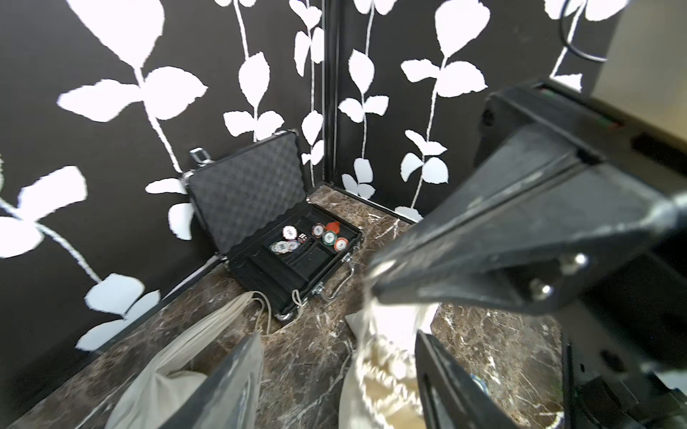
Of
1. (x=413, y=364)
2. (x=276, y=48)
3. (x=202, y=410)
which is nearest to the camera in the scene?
(x=202, y=410)

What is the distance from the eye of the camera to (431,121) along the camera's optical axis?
64.4 cm

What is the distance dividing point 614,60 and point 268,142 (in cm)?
58.1

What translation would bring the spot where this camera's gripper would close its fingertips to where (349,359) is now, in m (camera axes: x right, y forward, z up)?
(0.021, 0.353, -0.214)

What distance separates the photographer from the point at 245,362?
81mm

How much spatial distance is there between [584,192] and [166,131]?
0.544 metres

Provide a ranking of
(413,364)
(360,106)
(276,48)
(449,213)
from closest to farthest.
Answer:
1. (449,213)
2. (413,364)
3. (276,48)
4. (360,106)

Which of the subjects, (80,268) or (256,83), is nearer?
(80,268)

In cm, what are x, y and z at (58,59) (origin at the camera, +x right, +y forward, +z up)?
(-35.6, 30.6, 17.8)

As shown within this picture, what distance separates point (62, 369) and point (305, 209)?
56.0 centimetres

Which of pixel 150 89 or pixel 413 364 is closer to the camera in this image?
pixel 413 364

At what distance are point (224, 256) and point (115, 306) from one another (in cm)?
20.8

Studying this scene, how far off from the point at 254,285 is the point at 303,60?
0.550 m

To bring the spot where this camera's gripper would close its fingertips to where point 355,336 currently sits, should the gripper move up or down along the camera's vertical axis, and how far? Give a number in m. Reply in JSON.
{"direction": "down", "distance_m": 0.189}

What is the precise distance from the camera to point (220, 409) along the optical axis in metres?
0.065

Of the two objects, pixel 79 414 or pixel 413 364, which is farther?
pixel 79 414

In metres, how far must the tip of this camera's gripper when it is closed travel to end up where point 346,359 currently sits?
0.413

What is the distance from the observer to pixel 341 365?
44.1 centimetres

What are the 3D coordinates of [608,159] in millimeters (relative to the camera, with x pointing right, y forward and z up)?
(78, 69, 13)

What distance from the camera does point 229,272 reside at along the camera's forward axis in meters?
0.557

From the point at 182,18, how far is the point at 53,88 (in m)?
0.205

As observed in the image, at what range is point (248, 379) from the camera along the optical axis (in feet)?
0.271

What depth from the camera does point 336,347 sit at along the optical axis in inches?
18.24

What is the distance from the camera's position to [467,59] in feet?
1.761

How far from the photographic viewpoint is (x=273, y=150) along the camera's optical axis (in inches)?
23.91

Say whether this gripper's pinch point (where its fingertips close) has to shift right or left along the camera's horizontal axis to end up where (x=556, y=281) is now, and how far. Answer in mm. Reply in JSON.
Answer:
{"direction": "right", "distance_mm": 77}

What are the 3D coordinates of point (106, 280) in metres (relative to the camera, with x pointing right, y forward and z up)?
(-0.424, 0.440, -0.124)
